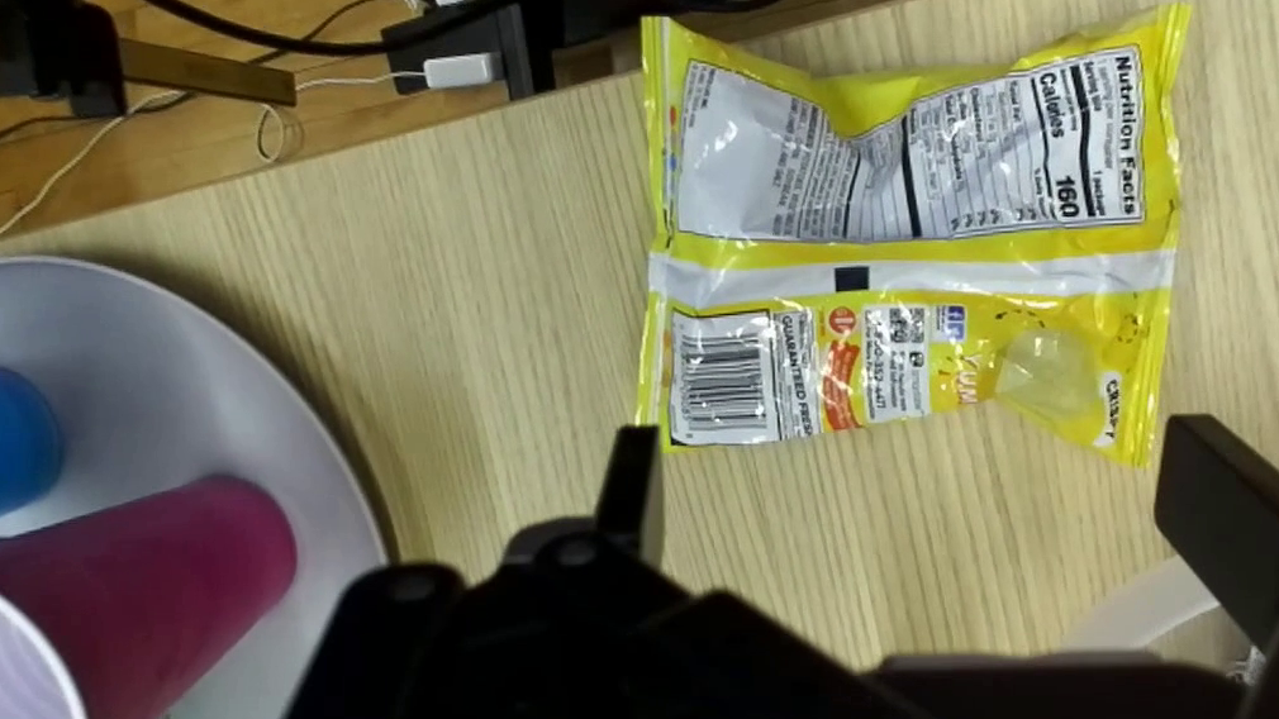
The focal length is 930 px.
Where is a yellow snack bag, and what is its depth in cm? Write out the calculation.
Position in the image: (907, 261)
Edge pixels: (658, 226), (1177, 235)
Apparent size = √((1177 − 658)² + (235 − 226)²) = 519 px
Real size ≈ 14.7 cm
Distance = focal length × real size ÷ apparent size = 930 × 14.7 ÷ 519 = 26.3 cm
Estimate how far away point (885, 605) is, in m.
0.319
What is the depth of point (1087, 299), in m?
0.258
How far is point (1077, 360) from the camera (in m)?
0.263
